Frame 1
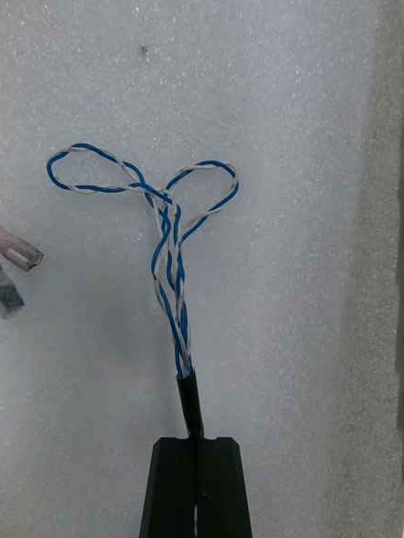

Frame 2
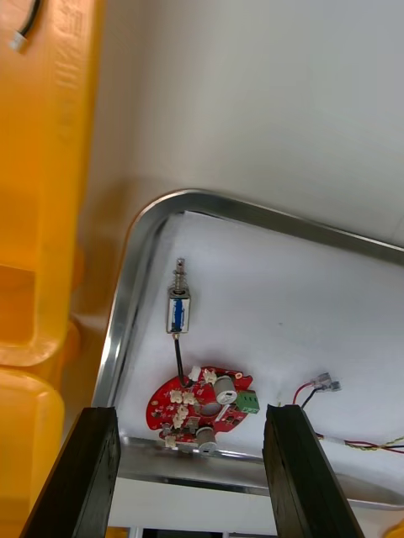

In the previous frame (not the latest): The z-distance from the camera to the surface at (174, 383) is 5 inches.
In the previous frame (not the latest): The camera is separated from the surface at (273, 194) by 5 inches.
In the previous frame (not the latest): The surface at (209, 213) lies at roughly 4 inches from the camera.
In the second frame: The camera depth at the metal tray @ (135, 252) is 8 inches.
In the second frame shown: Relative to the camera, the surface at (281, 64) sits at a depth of 7 inches.
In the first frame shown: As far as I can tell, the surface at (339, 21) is 4 inches from the camera.
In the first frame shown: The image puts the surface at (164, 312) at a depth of 5 inches.
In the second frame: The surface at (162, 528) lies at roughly 15 inches from the camera.
